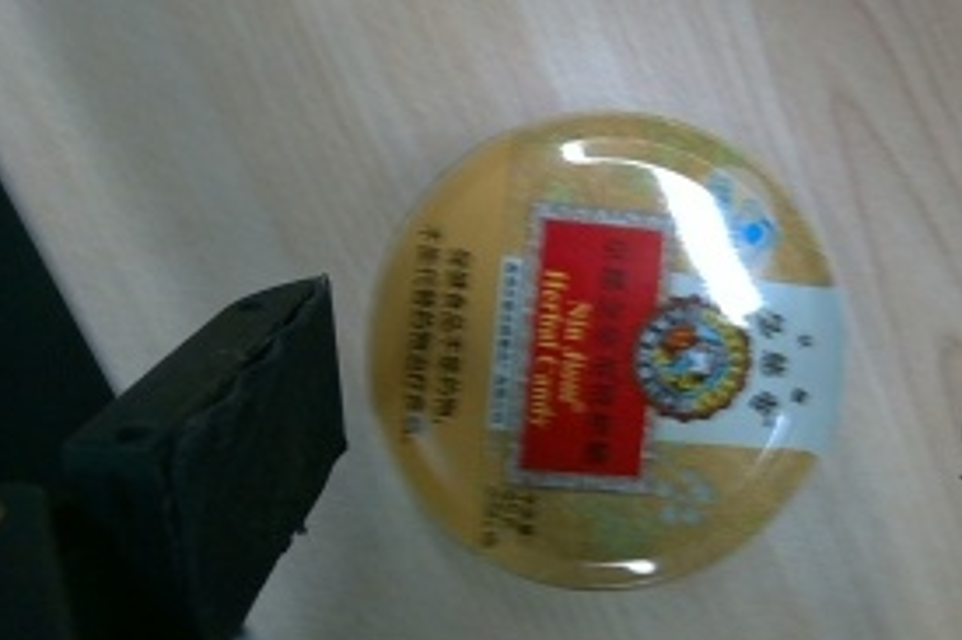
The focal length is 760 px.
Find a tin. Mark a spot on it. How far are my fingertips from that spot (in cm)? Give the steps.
Where the fingertips would meet: at (646, 323), depth ≈ 11.2 cm
Tin: at (610, 351), depth ≈ 11.0 cm
Forward = object depth - fingertip depth = 11.0 - 11.2 = -0.2 cm
Right of the fingertips ≈ -0.5 cm
Down from the fingertips ≈ 0.4 cm
Straight-line distance = sqrt(forward^2 + right^2 + down^2) = sqrt((-0.2)^2 + (-0.5)^2 + 0.4^2) = 0.7 cm
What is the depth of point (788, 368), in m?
0.113
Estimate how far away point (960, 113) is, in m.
0.140
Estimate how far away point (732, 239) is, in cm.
11.2
